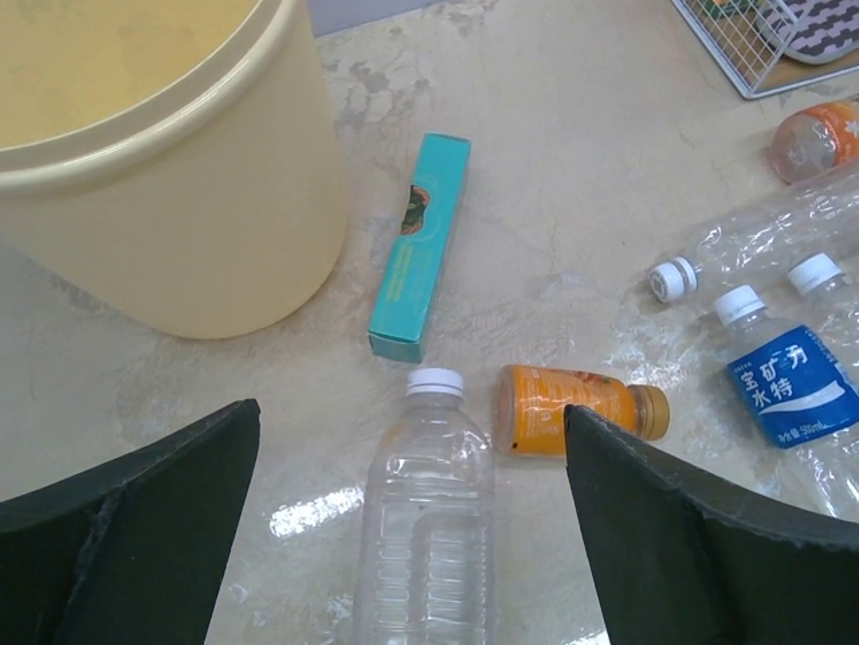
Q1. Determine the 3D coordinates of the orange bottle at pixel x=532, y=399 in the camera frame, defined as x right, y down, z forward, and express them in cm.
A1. [6.1, 4.8, 34.2]

